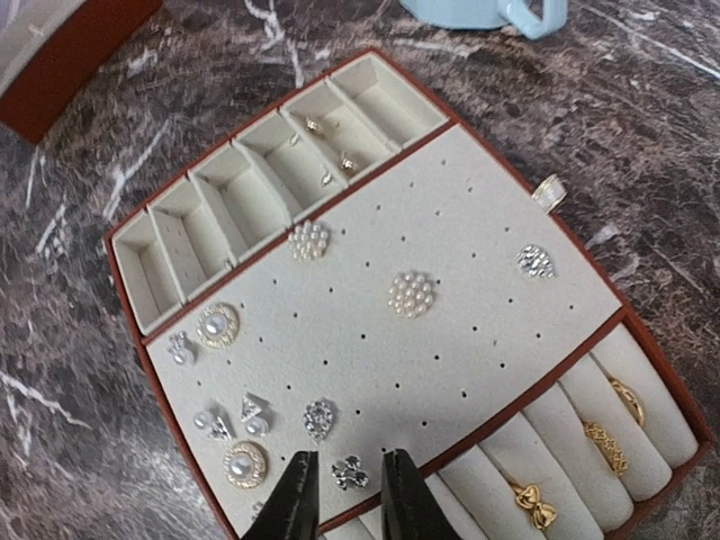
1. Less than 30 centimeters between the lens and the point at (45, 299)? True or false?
True
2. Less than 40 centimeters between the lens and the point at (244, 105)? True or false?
True
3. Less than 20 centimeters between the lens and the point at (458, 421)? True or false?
True
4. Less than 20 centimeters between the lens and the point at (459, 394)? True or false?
True
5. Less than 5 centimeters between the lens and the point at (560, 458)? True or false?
False
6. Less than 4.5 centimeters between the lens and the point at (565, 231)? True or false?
False
